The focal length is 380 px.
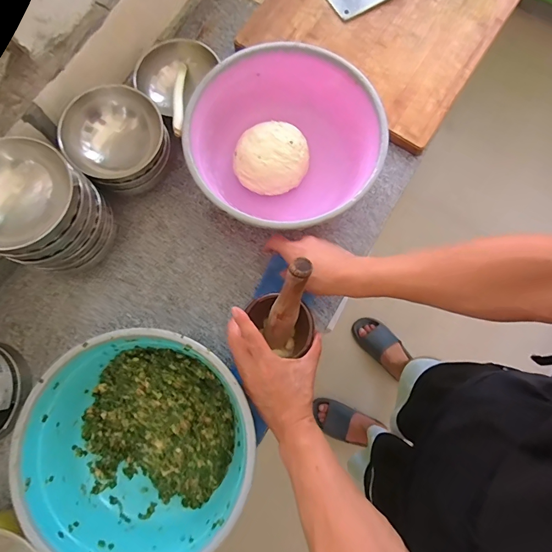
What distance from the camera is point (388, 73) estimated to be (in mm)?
665

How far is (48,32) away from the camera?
0.50 meters

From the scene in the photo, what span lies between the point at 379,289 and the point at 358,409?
0.98m

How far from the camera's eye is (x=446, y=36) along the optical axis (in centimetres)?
69.3

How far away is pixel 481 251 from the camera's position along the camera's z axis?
1.260 feet

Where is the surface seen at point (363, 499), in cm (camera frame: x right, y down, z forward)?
(8.9, 22.7, 38.4)

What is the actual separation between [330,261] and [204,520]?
380 mm

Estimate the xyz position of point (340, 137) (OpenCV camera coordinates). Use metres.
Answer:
(0.109, -0.234, 0.635)

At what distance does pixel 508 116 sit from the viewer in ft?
5.12

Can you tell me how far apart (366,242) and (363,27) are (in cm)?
40.3

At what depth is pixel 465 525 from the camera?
384 mm

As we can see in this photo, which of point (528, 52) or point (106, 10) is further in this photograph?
point (528, 52)

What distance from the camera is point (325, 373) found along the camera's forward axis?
1.35 m

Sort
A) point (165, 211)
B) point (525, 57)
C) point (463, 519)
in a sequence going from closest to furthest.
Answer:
point (463, 519) < point (165, 211) < point (525, 57)

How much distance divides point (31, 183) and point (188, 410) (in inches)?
14.13

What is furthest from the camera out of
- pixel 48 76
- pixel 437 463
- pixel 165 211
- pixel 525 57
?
pixel 525 57

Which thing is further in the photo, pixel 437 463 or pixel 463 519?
pixel 437 463

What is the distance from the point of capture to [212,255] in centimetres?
62.5

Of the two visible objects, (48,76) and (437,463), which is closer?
(437,463)

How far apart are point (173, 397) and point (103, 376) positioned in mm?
123

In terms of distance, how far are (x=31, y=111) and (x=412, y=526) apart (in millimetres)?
727

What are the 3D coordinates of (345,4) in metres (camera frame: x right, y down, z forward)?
(0.128, -0.500, 0.696)

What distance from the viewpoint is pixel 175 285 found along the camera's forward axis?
0.62 meters
